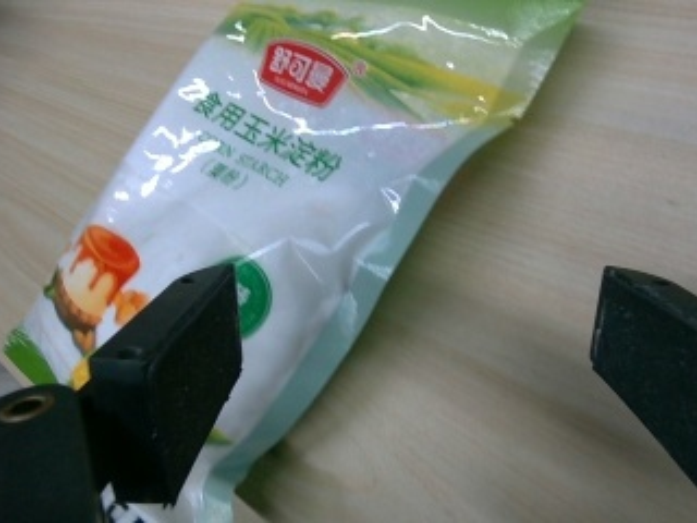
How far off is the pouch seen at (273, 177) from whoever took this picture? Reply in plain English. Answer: In this image, the depth of the pouch seen at (273, 177) is roughly 16.1 centimeters.
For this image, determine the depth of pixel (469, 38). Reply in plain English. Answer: The photo places pixel (469, 38) at a depth of 14.8 centimeters.
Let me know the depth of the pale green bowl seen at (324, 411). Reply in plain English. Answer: I can't tell, because I don't see any pale green bowl.
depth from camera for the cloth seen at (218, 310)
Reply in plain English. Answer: I don't see the cloth anywhere in the frame.
